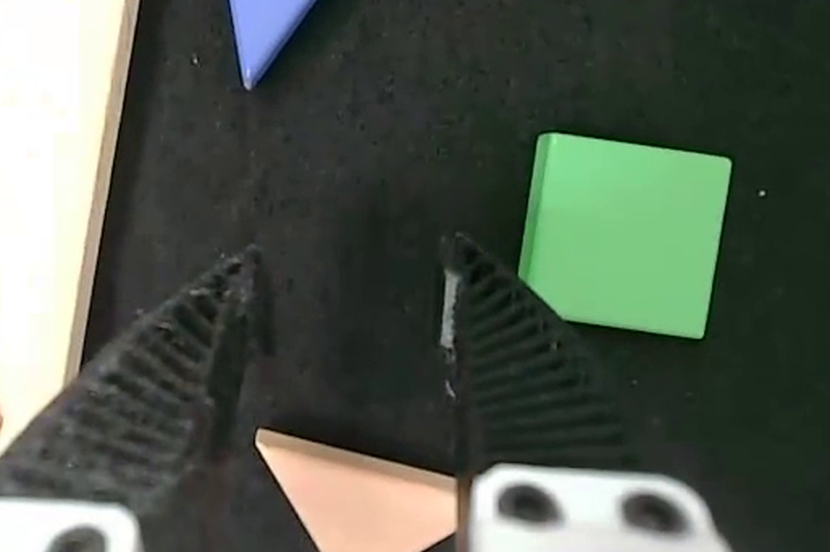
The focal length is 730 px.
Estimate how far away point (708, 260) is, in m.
0.141
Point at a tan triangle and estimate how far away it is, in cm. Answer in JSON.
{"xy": [372, 514], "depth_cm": 14.5}
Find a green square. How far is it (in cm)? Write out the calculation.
Location: (622, 231)
Opposite edges: (527, 221), (717, 249)
Size in pixels = √((717 - 527)² + (249 - 221)²) = 192 px
True size ≈ 3.6 cm
Distance = focal length · true size / size in pixels = 730 · 3.6 / 192 = 13.7 cm
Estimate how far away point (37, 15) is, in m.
0.147
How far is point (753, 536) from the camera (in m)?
0.148
